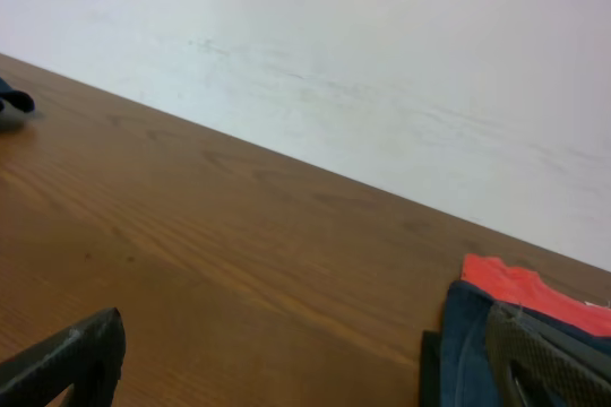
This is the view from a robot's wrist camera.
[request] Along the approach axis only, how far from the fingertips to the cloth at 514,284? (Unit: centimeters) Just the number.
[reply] 27.1
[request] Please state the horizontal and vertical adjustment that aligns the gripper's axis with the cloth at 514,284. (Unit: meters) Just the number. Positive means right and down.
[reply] 0.243, 0.188
